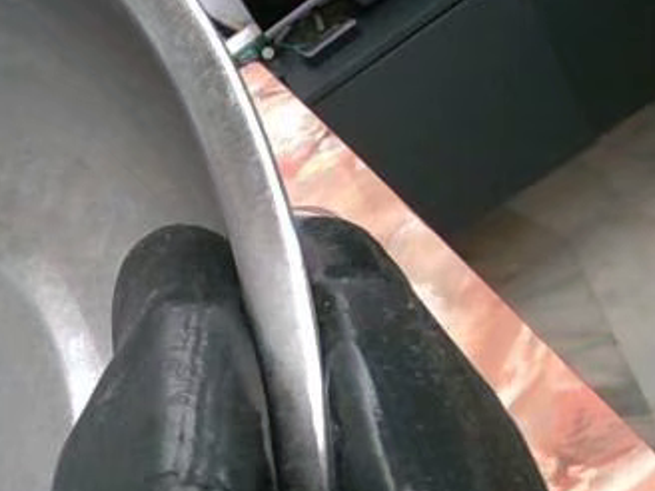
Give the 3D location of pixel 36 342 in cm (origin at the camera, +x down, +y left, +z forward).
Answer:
(1.6, 4.7, 12.4)

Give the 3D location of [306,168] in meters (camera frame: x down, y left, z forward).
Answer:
(-0.057, 0.018, 0.610)

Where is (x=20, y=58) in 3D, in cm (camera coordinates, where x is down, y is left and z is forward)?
(-3.1, 5.0, 12.8)

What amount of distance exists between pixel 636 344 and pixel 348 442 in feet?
4.06

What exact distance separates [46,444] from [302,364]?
2.67 inches

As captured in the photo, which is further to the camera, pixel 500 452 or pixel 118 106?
pixel 118 106

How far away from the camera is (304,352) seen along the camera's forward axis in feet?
0.21

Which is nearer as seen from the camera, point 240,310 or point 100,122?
point 240,310

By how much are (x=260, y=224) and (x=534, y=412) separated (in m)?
0.23

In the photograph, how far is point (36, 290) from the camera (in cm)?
12.8

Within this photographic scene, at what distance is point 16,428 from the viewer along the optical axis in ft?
0.39

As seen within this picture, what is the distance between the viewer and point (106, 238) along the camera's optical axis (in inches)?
4.70

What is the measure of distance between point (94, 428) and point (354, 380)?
21 millimetres

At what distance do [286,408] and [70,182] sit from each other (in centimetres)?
7.6

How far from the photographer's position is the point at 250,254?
7.0cm

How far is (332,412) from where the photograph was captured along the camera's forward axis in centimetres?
6.4

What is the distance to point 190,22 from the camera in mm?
80

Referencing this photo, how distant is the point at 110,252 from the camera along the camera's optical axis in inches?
4.67

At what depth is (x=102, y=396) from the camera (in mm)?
62

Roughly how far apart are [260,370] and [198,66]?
1.22 inches

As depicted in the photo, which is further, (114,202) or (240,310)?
(114,202)
